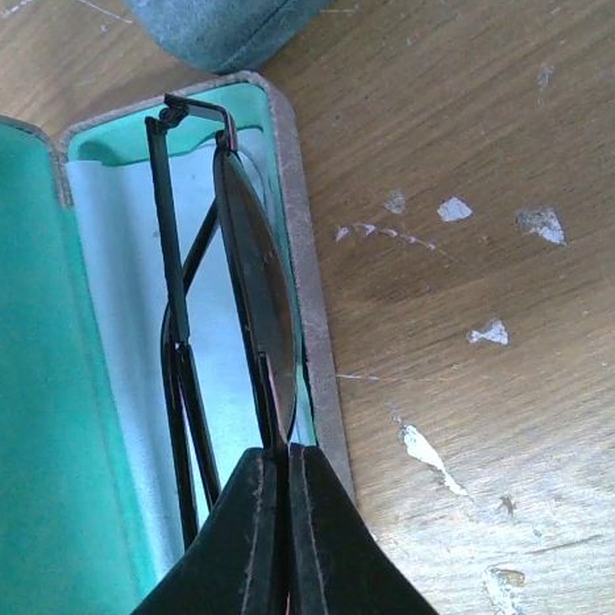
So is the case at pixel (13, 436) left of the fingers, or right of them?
Left
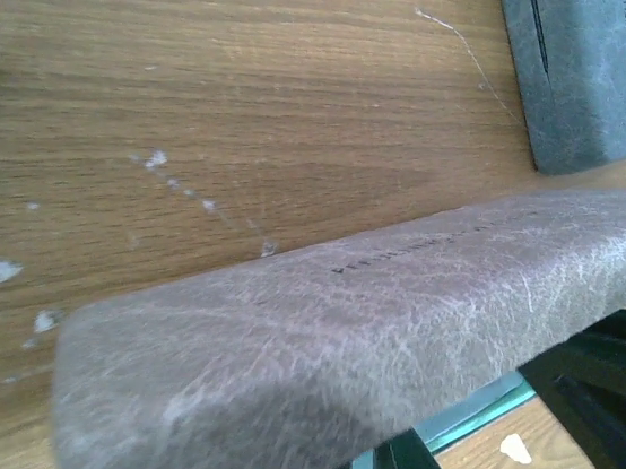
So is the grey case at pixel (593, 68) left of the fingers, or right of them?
Right
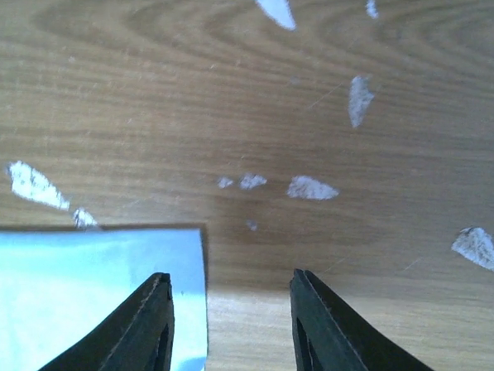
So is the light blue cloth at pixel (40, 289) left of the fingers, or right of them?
Left
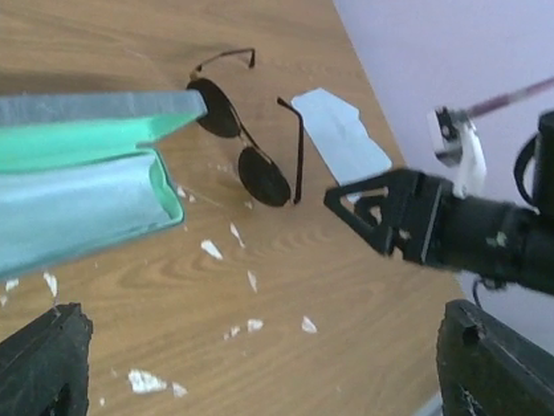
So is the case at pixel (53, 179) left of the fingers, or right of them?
Left
